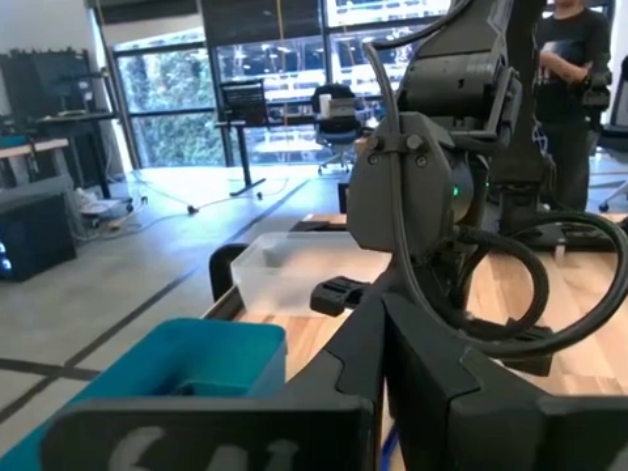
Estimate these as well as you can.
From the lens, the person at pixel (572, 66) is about 158 centimetres away.
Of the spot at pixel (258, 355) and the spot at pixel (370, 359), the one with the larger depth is the spot at pixel (258, 355).
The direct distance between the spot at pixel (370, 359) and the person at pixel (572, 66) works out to 194 centimetres.
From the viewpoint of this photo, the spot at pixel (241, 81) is 414 centimetres away.
